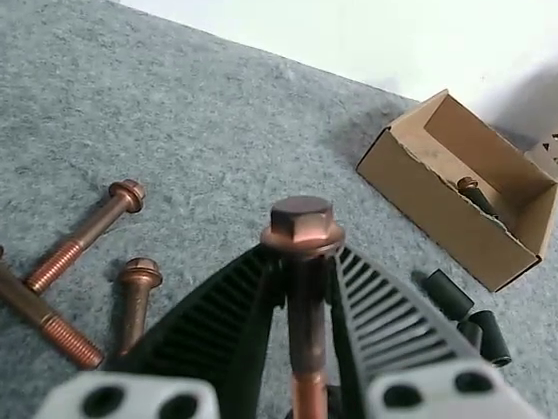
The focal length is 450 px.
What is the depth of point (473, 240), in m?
0.348
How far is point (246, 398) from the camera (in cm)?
8.5
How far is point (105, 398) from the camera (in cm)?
6.9
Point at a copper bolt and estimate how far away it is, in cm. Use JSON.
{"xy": [127, 193], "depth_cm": 24.6}
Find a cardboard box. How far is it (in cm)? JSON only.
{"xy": [436, 144], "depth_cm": 48.8}
